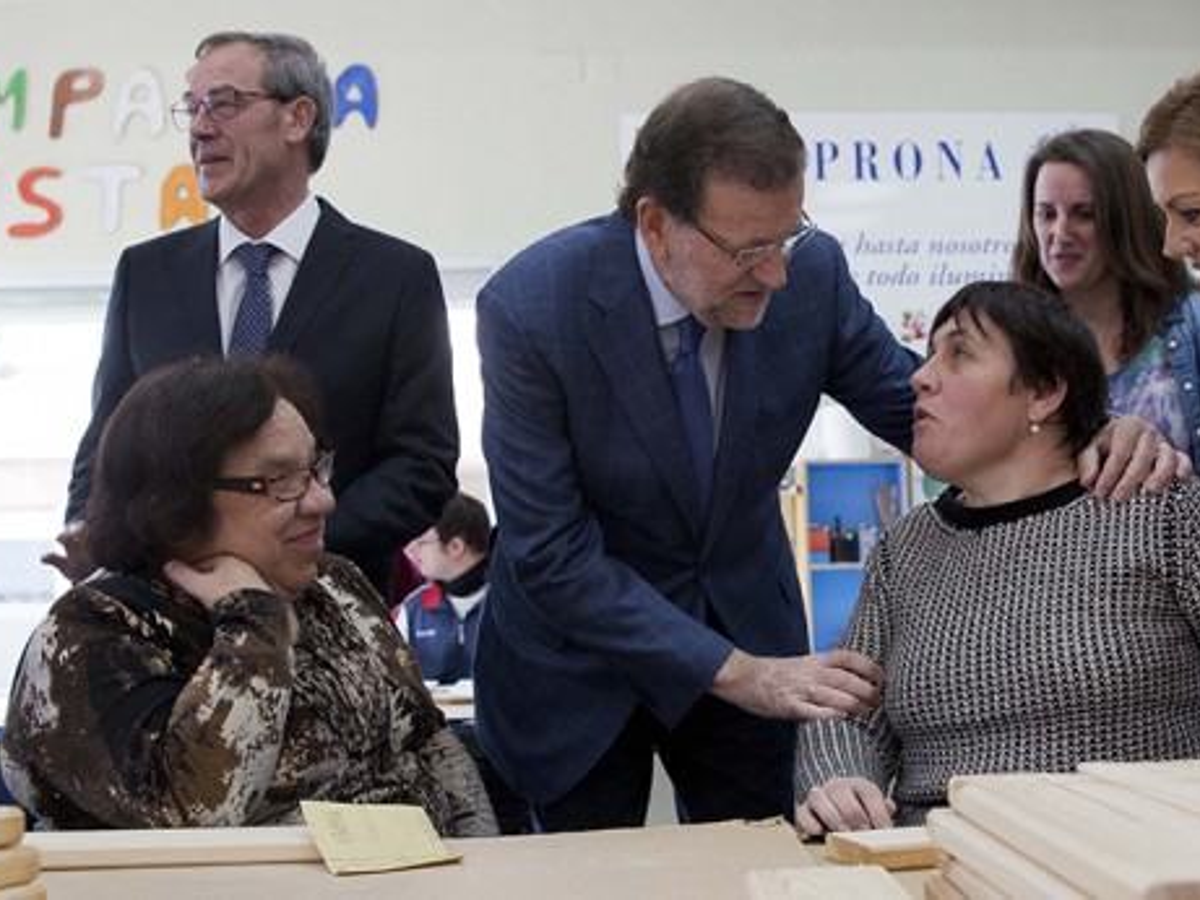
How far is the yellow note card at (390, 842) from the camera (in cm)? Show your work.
Edge pixels: (301, 803), (459, 859)
Actual size ≈ 15.9 cm
Size in pixels = √((459 − 301)² + (859 − 803)²) = 168 px
Focal length ≈ 1690 px
Depth = focal length × actual size / size in pixels = 1690 × 15.9 / 168 = 159.9 cm
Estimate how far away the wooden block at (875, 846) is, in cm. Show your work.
Edge pixels: (827, 856), (937, 847)
Actual size ≈ 9.7 cm
Size in pixels = √((937 − 827)² + (856 − 847)²) = 110 px
Depth = focal length × actual size / size in pixels = 1690 × 9.7 / 110 = 149.0 cm
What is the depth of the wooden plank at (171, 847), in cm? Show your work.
Edge pixels: (36, 851), (314, 845)
Actual size ≈ 26.1 cm
Size in pixels = √((314 − 36)² + (851 − 845)²) = 278 px
Depth = focal length × actual size / size in pixels = 1690 × 26.1 / 278 = 158.7 cm
